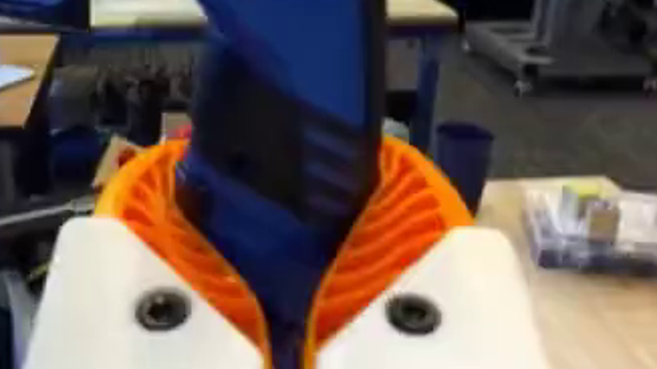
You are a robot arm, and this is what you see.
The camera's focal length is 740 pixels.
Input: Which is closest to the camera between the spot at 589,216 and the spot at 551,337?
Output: the spot at 551,337
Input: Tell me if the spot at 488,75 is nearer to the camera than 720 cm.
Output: yes
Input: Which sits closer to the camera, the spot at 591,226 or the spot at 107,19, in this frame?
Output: the spot at 591,226
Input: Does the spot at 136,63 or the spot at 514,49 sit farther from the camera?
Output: the spot at 514,49
